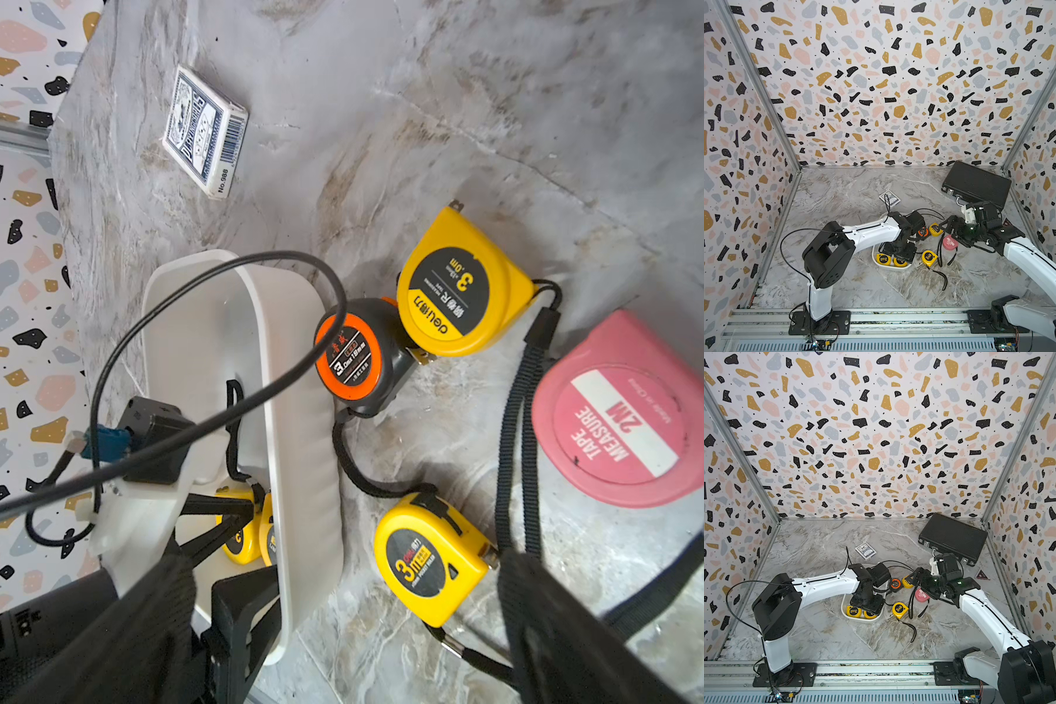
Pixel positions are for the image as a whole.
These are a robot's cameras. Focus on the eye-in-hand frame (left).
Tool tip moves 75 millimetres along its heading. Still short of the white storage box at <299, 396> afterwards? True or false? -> True.
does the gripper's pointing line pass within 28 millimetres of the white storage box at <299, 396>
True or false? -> False.
